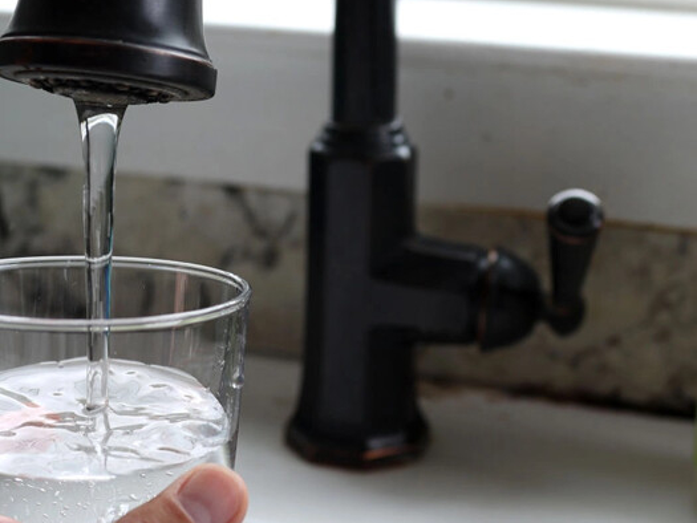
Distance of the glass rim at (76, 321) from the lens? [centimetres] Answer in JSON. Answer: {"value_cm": 48.0}
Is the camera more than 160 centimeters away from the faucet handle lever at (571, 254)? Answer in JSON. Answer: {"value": false}
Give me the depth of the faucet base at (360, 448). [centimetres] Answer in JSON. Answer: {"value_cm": 67.6}
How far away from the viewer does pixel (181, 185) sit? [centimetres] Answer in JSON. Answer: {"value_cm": 78.8}
